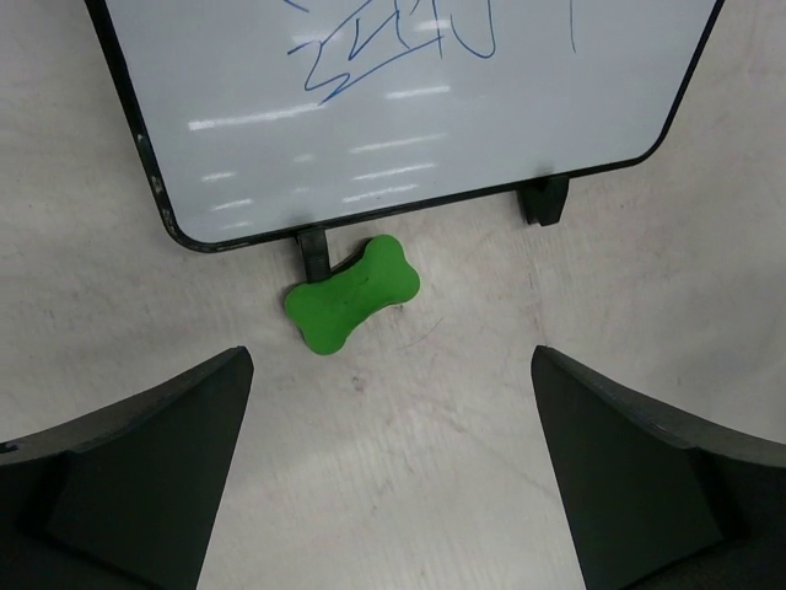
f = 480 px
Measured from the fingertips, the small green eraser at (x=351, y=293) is 111 mm away.
